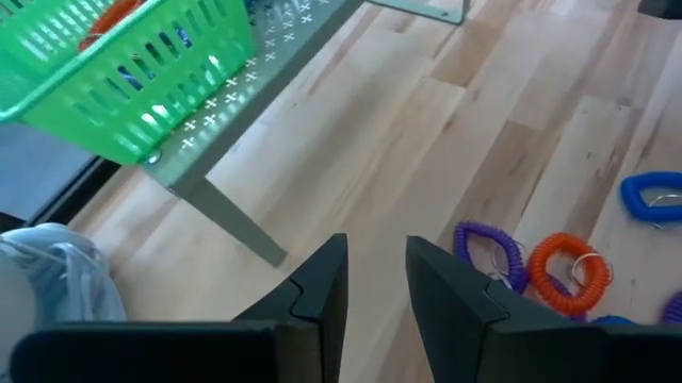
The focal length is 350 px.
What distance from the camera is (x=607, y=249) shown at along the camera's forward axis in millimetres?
231

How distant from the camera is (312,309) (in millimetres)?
62

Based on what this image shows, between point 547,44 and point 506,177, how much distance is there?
0.494 feet

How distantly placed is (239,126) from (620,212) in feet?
0.857

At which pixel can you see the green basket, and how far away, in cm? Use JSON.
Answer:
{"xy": [117, 75], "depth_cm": 13.5}

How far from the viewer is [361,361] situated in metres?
0.234

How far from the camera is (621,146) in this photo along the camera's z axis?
0.857 feet

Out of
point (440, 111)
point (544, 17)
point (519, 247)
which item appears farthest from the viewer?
point (544, 17)

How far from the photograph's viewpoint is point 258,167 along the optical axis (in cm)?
32.8

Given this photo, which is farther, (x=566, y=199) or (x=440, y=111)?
(x=440, y=111)

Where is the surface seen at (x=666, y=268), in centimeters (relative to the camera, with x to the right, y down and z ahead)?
(20.7, 4.8, 21.9)

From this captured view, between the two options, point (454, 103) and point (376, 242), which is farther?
point (454, 103)

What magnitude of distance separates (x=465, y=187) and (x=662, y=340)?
0.249 m

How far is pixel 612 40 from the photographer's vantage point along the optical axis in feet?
1.006

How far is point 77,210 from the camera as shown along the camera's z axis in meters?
0.355

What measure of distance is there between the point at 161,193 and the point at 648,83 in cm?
44.4

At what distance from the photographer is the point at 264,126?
0.351 meters

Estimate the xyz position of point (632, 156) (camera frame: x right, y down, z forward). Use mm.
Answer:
(217, -28, 256)
